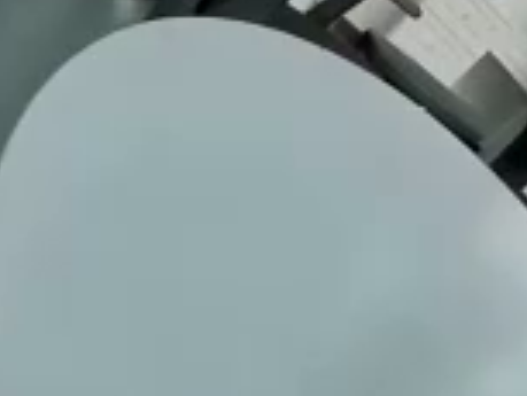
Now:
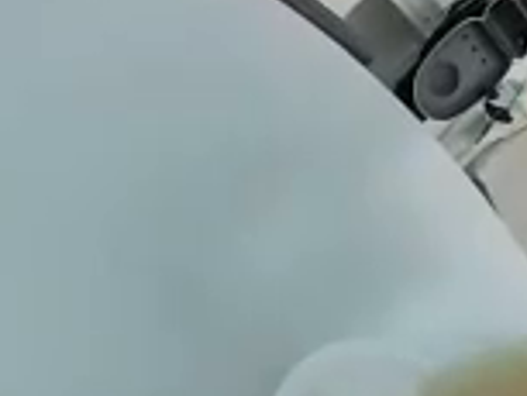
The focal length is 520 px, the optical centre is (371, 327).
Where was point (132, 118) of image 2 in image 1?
[243, 235]
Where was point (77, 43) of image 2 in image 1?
[194, 152]
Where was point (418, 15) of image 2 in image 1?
out of view
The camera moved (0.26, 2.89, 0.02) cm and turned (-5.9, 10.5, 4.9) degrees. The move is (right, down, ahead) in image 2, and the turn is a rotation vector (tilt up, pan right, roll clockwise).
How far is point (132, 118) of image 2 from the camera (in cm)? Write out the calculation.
In image 1: (243, 235)
Lens distortion: too large to triangulate
Depth ≈ 17.3 cm
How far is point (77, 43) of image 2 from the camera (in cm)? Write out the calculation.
In image 1: (194, 152)
Lens distortion: too large to triangulate
Depth ≈ 17.1 cm
